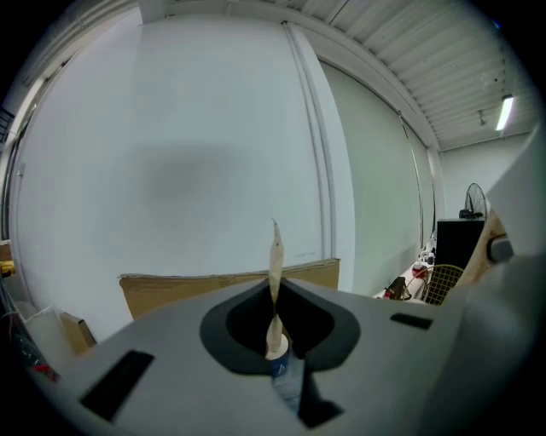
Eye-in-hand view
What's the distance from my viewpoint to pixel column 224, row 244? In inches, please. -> 11.4
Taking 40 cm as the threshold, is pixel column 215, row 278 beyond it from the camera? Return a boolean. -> false
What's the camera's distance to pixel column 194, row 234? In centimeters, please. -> 27.0
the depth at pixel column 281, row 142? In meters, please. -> 0.337
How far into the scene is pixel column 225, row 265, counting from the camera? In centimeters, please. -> 28.9
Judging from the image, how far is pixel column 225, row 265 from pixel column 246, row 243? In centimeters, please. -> 7.4
